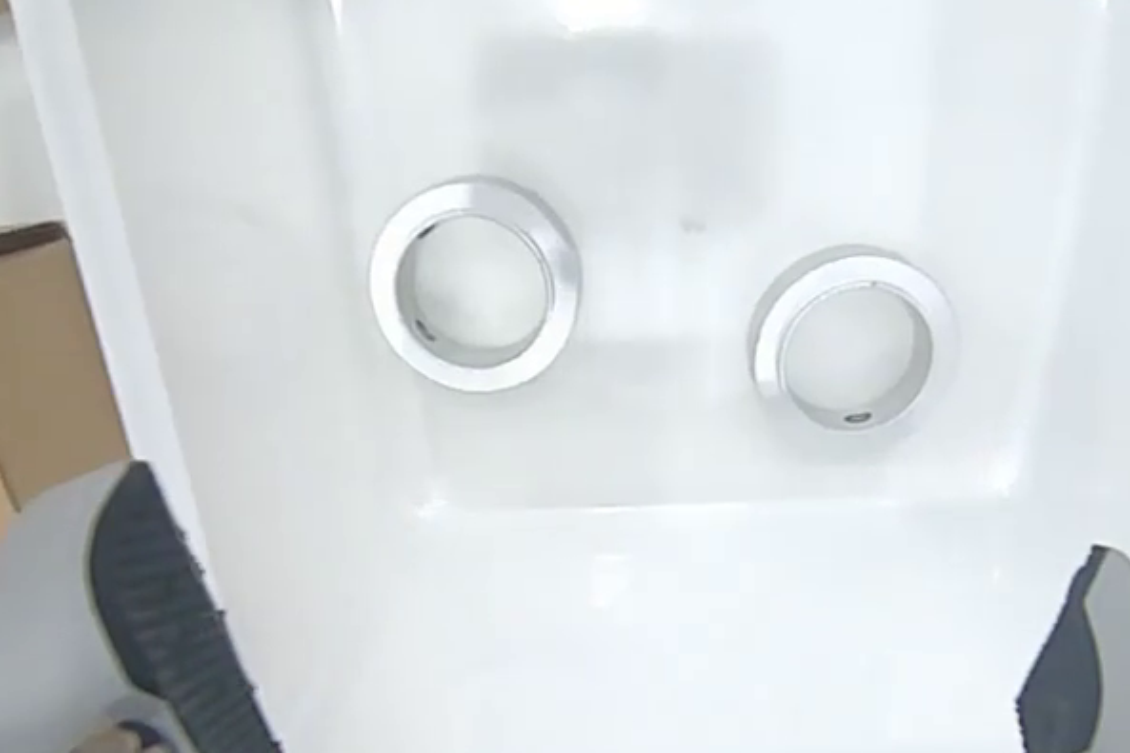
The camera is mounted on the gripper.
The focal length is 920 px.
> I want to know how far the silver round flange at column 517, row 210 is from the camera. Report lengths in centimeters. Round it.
20
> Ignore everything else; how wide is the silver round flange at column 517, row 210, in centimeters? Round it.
5
